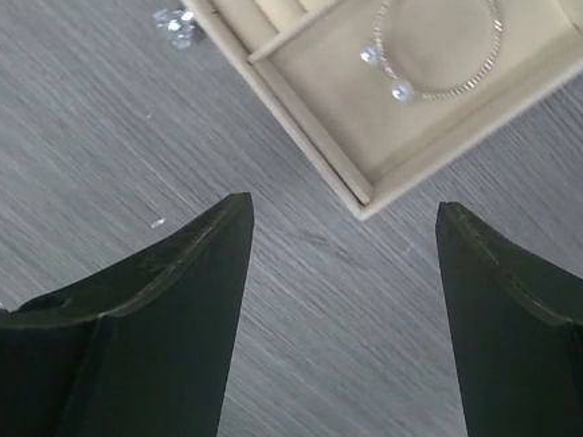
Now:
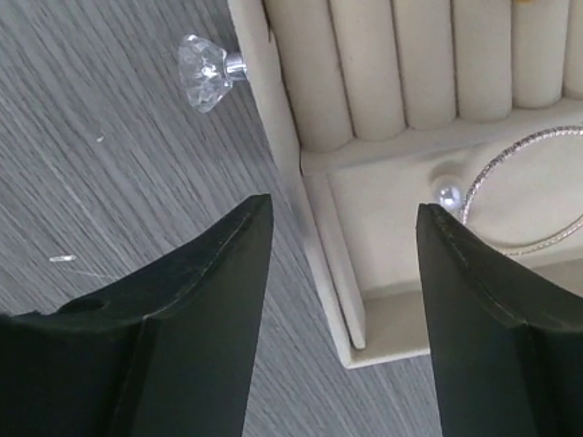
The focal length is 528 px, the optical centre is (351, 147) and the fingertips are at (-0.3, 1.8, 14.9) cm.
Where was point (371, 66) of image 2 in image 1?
out of view
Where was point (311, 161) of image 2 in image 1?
[256, 57]
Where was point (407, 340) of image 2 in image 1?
[402, 178]
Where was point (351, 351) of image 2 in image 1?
[359, 207]
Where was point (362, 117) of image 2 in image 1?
[273, 17]
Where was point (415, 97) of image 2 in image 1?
out of view
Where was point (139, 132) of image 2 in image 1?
[168, 101]
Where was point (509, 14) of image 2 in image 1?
out of view
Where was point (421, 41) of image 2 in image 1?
out of view
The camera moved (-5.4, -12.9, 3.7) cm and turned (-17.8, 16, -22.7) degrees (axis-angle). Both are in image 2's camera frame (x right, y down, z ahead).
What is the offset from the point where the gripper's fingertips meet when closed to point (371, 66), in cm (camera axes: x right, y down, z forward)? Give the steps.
Same point in image 1: out of view, so can't triangulate
Depth ≈ 13.4 cm
Right of the camera = (x − centre x) × depth / focal length = (371 − 351) × 13.4 / 528 = 0.5 cm
Down from the camera = (y − centre y) × depth / focal length = (66 − 147) × 13.4 / 528 = -2.1 cm
Offset = (right, down, depth) − fingertips = (0.5, -2.1, 13.4) − (-0.3, 1.8, 14.9) = (0.8, -3.9, -1.5) cm
Is that point where the fingertips would close? no
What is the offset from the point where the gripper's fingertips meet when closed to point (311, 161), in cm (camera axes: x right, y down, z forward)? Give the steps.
Same point in image 1: (256, 57)
Lens distortion: small
Without the rotation = (256, 57) rotated by (17.8, -16, 22.7) degrees = (162, -213)
Parallax in y = -213 − 161 = -374 px
Pixels from centre = -213 − 147 = -360 px
Depth = (focal length × move down − pixels from centre × move ahead) / parallax = (528 × (-12.9) − (-360) × 3.7) / (-374) = (-6811.2 − (-1332)) / (-374) = -5479.2 / (-374) = 14.7 cm
Right of the camera = (x − centre x) × depth / focal length = (311 − 351) × 14.7 / 528 = -1.1 cm
Down from the camera = (y − centre y) × depth / focal length = (161 − 147) × 14.7 / 528 = 0.4 cm
Offset = (right, down, depth) − fingertips = (-1.1, 0.4, 14.7) − (-0.3, 1.8, 14.9) = (-0.8, -1.4, -0.2) cm
Is that point where the fingertips would close? maybe
